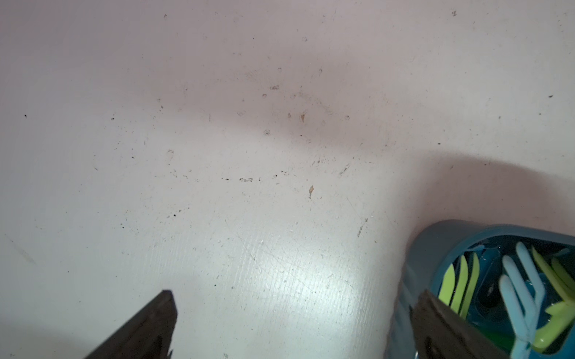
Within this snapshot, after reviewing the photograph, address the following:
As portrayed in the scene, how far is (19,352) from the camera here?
24.9 cm

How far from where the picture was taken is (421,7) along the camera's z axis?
0.680ft

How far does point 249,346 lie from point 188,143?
0.186 metres

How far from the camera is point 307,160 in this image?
0.728 ft

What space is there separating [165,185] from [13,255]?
16.0 cm

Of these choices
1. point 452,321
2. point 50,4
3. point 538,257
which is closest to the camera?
point 452,321

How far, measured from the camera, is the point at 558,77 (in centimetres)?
20.7

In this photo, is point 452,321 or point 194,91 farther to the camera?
point 194,91

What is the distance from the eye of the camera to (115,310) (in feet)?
0.792

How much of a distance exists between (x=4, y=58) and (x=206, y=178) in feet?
0.691

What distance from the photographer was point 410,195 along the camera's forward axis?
0.221m

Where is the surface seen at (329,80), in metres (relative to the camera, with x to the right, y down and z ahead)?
(0.038, -0.083, 0.215)

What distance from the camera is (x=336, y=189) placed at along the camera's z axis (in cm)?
22.3

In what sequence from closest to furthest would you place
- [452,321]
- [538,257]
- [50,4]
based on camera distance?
1. [452,321]
2. [538,257]
3. [50,4]

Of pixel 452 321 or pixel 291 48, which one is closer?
pixel 452 321

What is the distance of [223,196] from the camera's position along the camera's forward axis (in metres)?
0.227

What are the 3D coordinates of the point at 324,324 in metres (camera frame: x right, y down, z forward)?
(0.035, 0.126, 0.235)

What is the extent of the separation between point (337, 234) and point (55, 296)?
272 millimetres

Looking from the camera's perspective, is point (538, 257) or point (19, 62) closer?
point (538, 257)

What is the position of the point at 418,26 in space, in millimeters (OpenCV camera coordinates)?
(116, -127, 209)

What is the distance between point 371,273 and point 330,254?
0.135 feet

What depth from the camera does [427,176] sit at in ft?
0.719

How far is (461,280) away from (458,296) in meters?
0.012
